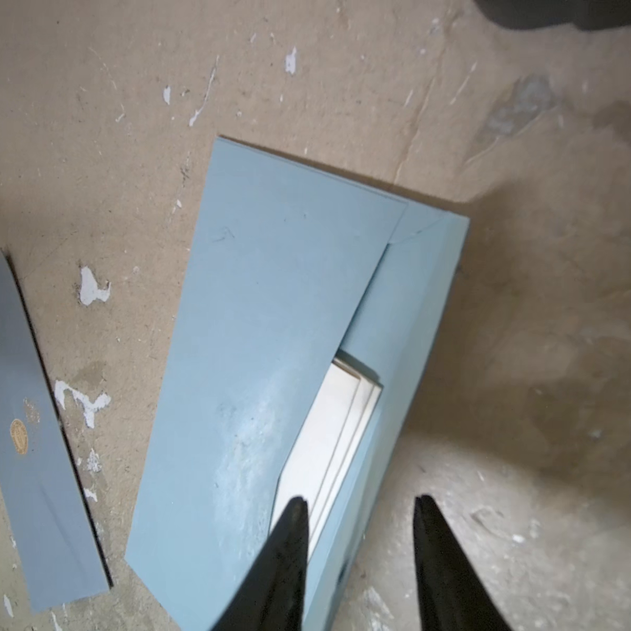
<question>Would a left-to-right scan of this photo reach the round gold seal @ (18, 430) before the blue envelope @ (323, 264)?</question>
<answer>yes</answer>
<question>Suppose the blue envelope @ (323, 264) is rotated so it points at the round gold seal @ (18, 430). Does it then point left or right in the camera's view?</question>
<answer>left</answer>
<question>Picture a shutter sliding up over the image from the bottom. Which gets covered first: the round gold seal @ (18, 430) or the blue envelope @ (323, 264)?</question>
<answer>the round gold seal</answer>
